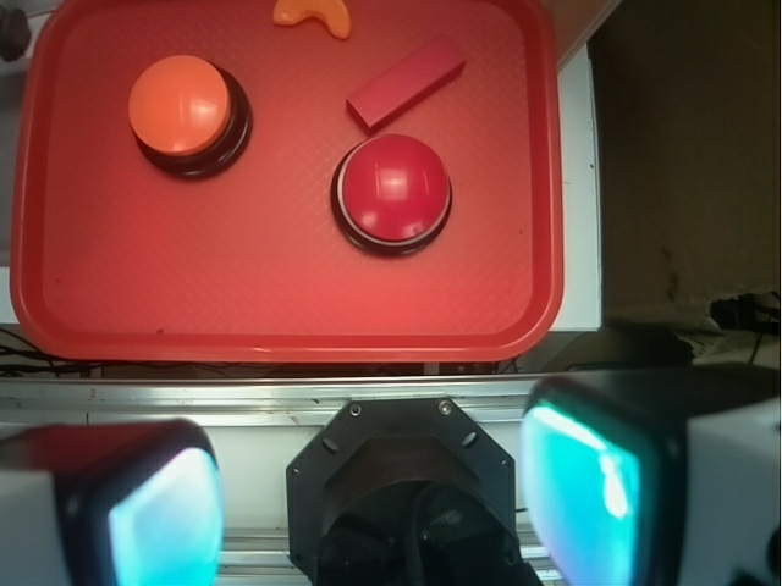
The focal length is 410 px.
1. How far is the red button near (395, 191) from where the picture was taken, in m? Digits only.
0.268
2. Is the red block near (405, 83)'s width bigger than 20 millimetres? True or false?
True.
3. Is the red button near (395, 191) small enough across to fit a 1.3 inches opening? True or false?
False.
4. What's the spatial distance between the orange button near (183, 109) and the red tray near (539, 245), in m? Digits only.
0.268
